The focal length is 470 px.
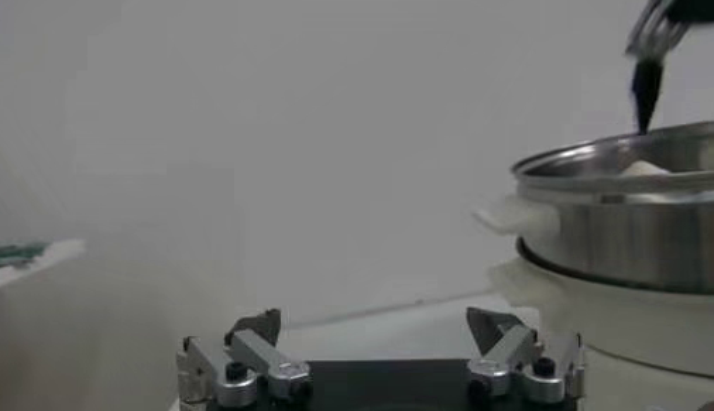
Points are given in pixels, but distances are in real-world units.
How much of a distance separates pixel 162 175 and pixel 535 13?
59.4 cm

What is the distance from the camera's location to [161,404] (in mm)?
760

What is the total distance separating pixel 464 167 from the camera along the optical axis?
2.282ft

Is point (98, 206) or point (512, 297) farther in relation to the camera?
point (98, 206)

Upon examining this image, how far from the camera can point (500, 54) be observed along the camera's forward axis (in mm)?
669

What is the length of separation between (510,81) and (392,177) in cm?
21.6

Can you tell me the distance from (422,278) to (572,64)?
0.379 m

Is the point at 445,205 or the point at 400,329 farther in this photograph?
the point at 445,205

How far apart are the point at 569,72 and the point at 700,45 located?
178mm

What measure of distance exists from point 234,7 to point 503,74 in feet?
1.305

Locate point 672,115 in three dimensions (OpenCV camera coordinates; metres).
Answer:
(0.450, -0.129, 0.670)

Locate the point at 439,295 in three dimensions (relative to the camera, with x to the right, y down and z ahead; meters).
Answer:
(0.128, 0.140, 0.724)

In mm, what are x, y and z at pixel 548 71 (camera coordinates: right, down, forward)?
(273, -191, 670)

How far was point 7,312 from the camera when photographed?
74.5 cm

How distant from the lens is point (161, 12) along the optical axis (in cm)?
67.3

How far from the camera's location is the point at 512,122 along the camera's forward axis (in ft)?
2.241

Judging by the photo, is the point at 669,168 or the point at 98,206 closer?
the point at 669,168

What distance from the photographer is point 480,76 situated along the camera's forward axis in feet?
2.213

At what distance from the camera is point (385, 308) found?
28.62 inches

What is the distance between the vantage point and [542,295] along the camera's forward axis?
1.180ft

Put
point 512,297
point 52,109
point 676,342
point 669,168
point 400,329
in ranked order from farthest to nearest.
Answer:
point 52,109 > point 400,329 > point 669,168 > point 512,297 > point 676,342

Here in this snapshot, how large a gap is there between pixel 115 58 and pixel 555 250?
658mm

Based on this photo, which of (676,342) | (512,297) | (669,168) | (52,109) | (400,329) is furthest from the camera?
(52,109)
